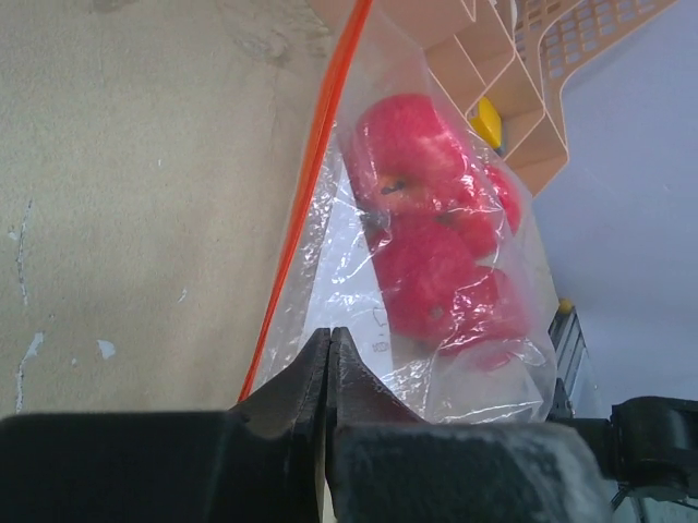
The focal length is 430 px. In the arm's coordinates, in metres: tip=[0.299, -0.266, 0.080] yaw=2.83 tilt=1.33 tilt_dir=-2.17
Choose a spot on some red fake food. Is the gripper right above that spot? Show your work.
Red fake food: at (421, 245)
Where the gripper would land: (219, 356)
Offset right in the image ~ 0.079 m
Offset up in the image ~ 0.063 m
Image right, in the arm's axes = (cos(yaw), sin(yaw)) = (cos(2.83), sin(2.83)) = (-0.952, 0.307)
Image up, in the arm's axes = (-sin(yaw), cos(yaw)) = (-0.307, -0.952)
Move = offset right * image right + offset up * image up = 0.079 * (-0.952, 0.307) + 0.063 * (-0.307, -0.952) = (-0.095, -0.036) m
New position = tip + move = (0.299, -0.266) + (-0.095, -0.036) = (0.204, -0.302) m
Distance to move = sqrt((-0.095)**2 + (-0.036)**2) = 0.102 m
Lined up (within 0.02 m)? 0.102 >= 0.02, so no
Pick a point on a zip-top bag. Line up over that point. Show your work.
Zip-top bag: at (339, 256)
Where the gripper would land: (219, 356)
Offset right in the image ~ 0.029 m
Offset up in the image ~ 0.046 m
Image right, in the arm's axes = (cos(yaw), sin(yaw)) = (cos(2.83), sin(2.83)) = (-0.952, 0.307)
Image up, in the arm's axes = (-sin(yaw), cos(yaw)) = (-0.307, -0.952)
Move = offset right * image right + offset up * image up = 0.029 * (-0.952, 0.307) + 0.046 * (-0.307, -0.952) = (-0.042, -0.035) m
New position = tip + move = (0.299, -0.266) + (-0.042, -0.035) = (0.257, -0.301) m
Distance to move = sqrt((-0.042)**2 + (-0.035)**2) = 0.055 m
Already lined up (within 0.02 m)? 0.055 >= 0.02, so no
